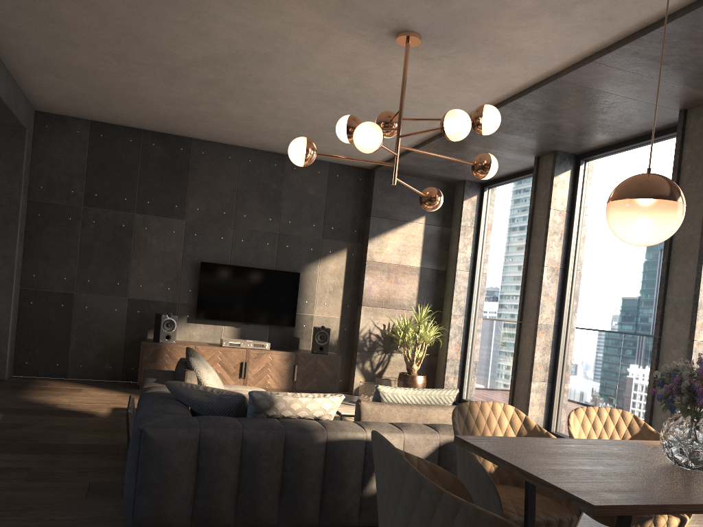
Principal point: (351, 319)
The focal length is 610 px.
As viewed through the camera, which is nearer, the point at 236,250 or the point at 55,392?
the point at 55,392

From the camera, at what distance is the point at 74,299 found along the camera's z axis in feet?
23.4

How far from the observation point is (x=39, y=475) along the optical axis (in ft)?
12.0

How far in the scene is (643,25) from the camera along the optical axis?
3.63 metres

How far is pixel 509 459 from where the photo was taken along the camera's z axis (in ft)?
6.55

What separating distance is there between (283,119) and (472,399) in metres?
4.25

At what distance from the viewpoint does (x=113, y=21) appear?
4320 mm

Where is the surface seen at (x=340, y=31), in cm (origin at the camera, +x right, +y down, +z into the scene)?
(-8, -195, 411)

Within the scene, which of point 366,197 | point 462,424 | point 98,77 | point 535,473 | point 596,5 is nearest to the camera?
point 535,473

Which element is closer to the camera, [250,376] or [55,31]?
[55,31]

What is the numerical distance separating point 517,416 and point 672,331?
256cm

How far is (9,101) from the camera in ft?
18.9

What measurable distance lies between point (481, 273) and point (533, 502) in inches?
239

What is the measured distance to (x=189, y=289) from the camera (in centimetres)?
755

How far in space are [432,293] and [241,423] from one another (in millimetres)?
5713

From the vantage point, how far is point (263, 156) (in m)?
7.74

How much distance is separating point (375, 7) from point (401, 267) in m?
4.68

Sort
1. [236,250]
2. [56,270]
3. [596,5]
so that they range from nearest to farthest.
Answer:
[596,5] < [56,270] < [236,250]

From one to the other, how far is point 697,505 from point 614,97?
3878 mm

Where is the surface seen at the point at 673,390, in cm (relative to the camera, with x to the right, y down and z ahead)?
(113, 25, 213)

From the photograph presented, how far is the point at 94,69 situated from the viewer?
5.36 meters

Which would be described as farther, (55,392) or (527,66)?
(55,392)

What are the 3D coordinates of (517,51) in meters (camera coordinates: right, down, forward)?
(1.14, -1.83, 4.16)
